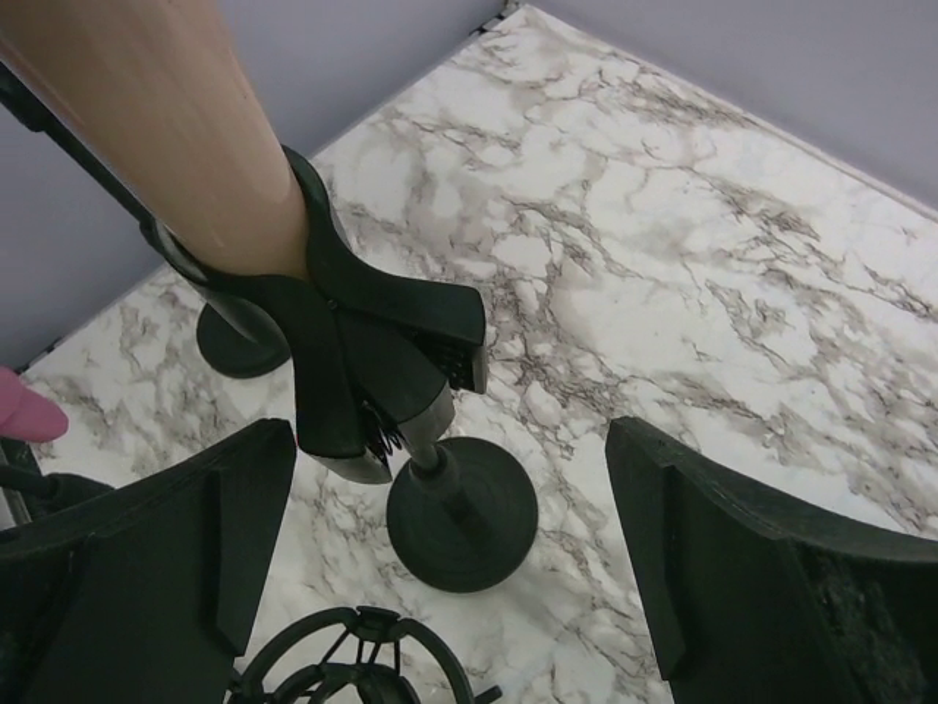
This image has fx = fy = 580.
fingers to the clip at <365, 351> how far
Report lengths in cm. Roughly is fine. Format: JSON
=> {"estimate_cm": 3}
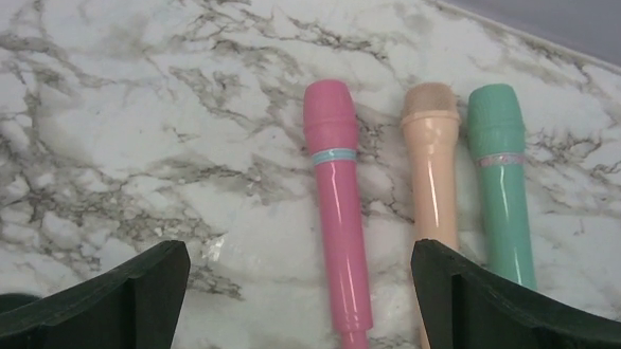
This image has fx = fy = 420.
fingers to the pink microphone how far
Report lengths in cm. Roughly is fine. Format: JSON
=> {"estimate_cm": 18}
